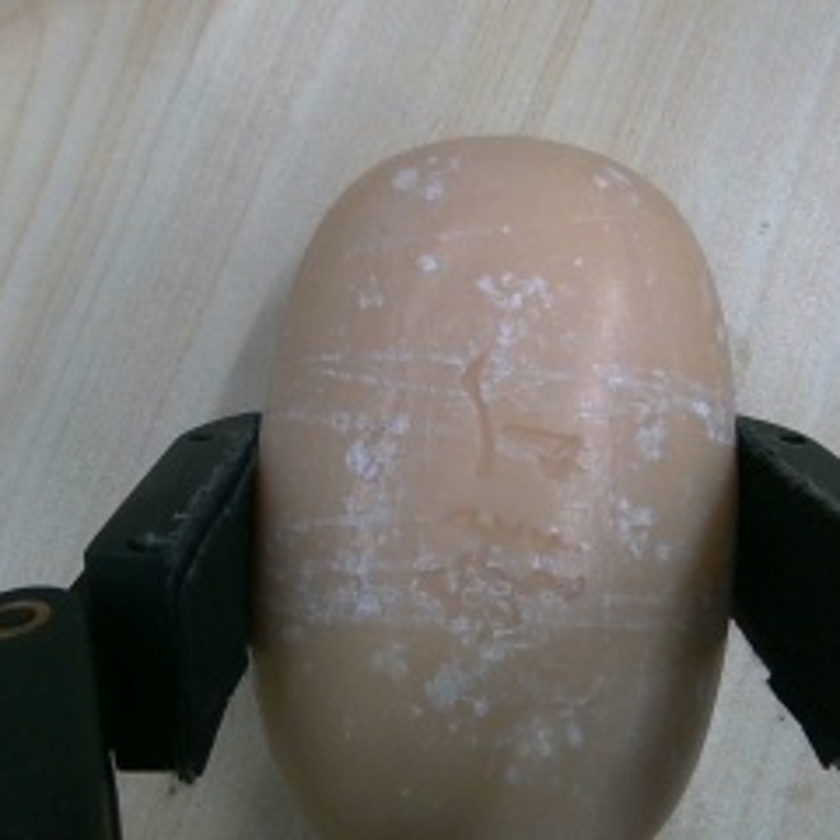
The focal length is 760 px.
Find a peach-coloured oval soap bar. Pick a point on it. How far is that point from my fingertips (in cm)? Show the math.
Where the fingertips would meet: pixel (485, 470), depth ≈ 11.4 cm
Peach-coloured oval soap bar: pixel (498, 428), depth ≈ 7.5 cm
Ahead = object depth - fingertip depth = 7.5 - 11.4 = -3.9 cm
Right of the fingertips ≈ -0.2 cm
Down from the fingertips ≈ -0.7 cm
Total distance = √(ahead² + right² + down²) = √((-3.9)² + (-0.2)² + (-0.7)²) = 4.0 cm
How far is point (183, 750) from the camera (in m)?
0.070
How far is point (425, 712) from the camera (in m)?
0.072
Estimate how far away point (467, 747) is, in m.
0.072
